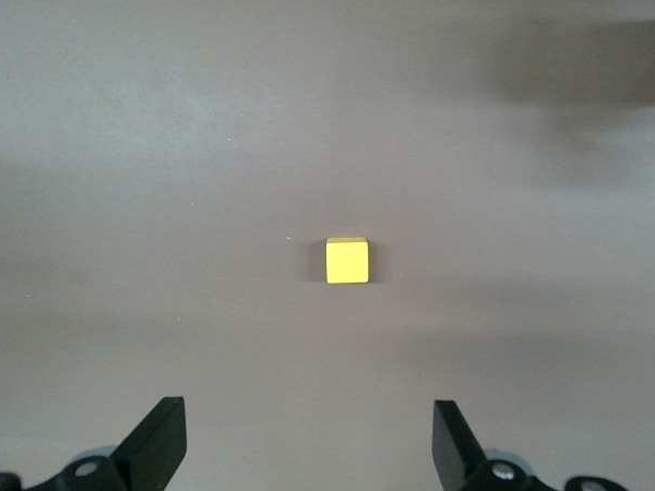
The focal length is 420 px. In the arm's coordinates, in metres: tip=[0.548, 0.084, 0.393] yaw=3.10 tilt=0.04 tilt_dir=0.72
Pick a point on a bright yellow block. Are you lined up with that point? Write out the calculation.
Bright yellow block: at (346, 252)
Where the gripper would land: (338, 264)
Gap right in the picture ~ 0.010 m
Gap up in the picture ~ 0.014 m
Picture right, in the arm's axes = (cos(yaw), sin(yaw)) = (cos(3.10), sin(3.10)) = (-0.999, 0.042)
Picture up, in the arm's axes = (-sin(yaw), cos(yaw)) = (-0.042, -0.999)
Move = gap right * picture right + gap up * picture up = 0.010 * (-0.999, 0.042) + 0.014 * (-0.042, -0.999) = (-0.011, -0.014) m
Target = tip + move = (0.548, 0.084) + (-0.011, -0.014) = (0.537, 0.070) m
Distance to move = sqrt((-0.011)**2 + (-0.014)**2) = 0.018 m
Lined up (within 0.02 m)? 0.018 < 0.02, so yes
